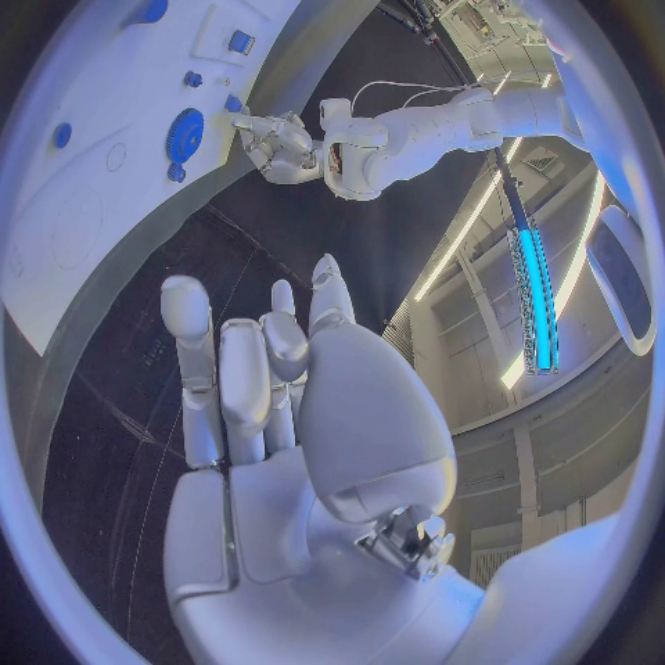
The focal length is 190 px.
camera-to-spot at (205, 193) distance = 29cm
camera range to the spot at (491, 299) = 206cm
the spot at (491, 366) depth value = 202cm
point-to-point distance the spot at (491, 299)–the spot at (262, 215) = 295cm
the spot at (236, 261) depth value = 92cm
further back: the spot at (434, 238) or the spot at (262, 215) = the spot at (434, 238)
